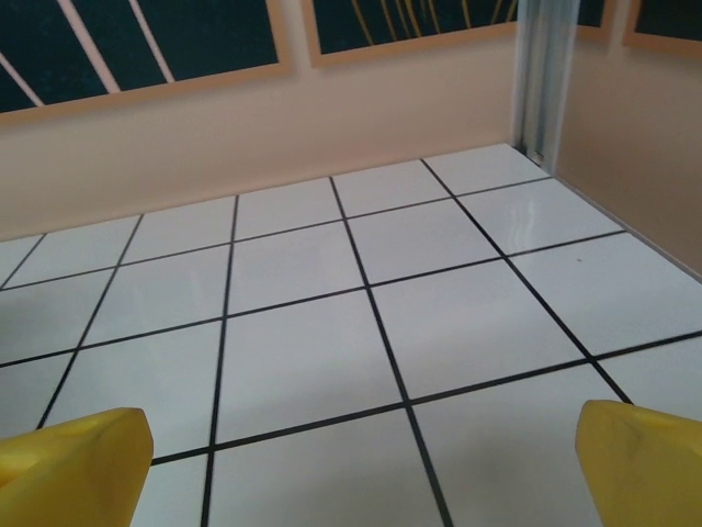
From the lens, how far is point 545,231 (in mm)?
333

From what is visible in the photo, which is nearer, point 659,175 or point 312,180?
point 659,175

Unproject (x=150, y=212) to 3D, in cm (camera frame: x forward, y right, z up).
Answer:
(49.0, -22.7, 6.3)

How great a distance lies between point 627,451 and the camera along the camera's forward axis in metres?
0.076

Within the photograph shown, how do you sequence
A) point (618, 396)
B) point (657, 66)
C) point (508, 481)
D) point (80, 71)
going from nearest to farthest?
point (508, 481) → point (618, 396) → point (657, 66) → point (80, 71)

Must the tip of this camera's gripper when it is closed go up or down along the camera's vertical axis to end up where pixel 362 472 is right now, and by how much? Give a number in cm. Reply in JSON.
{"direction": "down", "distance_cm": 5.8}

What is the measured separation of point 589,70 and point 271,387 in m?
0.416

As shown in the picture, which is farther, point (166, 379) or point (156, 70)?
point (156, 70)

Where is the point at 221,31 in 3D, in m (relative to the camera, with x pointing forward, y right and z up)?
(0.413, -0.125, 0.228)

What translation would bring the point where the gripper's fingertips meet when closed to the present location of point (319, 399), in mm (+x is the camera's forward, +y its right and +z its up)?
(139, -19, -36)

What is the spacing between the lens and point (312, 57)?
1.439 feet

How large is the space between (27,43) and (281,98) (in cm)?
23.2

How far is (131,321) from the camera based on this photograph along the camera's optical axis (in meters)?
0.307

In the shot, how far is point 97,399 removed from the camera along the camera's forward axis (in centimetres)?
25.2

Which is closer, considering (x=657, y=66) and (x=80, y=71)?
(x=657, y=66)

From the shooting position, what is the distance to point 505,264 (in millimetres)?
307

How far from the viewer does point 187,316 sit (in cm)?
30.4

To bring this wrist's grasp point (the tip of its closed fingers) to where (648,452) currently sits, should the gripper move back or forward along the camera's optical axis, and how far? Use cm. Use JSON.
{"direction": "back", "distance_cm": 2.2}

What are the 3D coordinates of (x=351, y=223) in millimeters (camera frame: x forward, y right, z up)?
(380, 1, 39)

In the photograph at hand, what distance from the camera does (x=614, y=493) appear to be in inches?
3.18

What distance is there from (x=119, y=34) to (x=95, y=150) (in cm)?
11.7

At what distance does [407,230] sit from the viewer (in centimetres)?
35.8

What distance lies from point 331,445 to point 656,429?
0.159 meters

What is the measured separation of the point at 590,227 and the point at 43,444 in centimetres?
35.2

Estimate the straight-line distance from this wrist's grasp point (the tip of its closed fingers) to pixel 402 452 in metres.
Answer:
0.121

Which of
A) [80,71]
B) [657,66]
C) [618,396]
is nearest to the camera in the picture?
[618,396]

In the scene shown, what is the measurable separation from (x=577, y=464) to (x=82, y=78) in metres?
0.500
